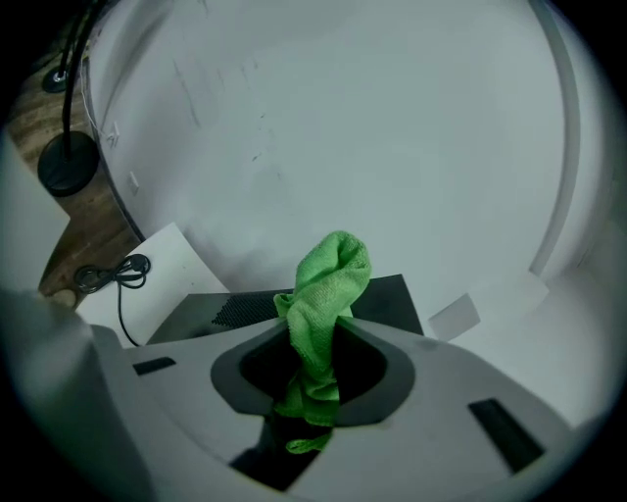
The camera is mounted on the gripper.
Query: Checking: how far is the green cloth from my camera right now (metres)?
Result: About 0.109 m.
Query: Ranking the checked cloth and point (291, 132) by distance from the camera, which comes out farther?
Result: This image doesn't seem to have a checked cloth in it.
